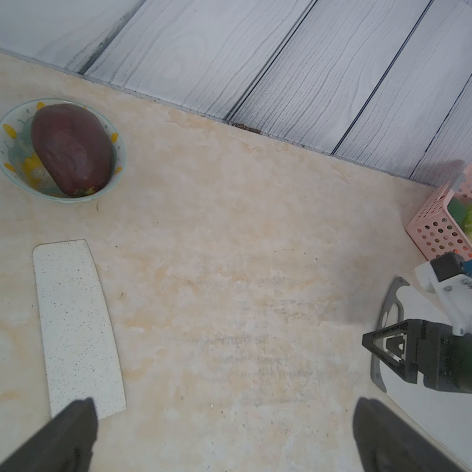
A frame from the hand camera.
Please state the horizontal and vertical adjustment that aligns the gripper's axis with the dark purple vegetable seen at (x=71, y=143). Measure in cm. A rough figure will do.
left by 14 cm / up by 5 cm
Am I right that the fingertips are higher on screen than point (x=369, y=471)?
yes
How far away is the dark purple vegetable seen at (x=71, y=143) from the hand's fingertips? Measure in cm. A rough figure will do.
27 cm
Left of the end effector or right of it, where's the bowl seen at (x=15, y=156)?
left
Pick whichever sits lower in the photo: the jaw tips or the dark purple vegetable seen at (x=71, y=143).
the jaw tips
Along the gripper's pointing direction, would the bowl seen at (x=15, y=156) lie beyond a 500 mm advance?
no
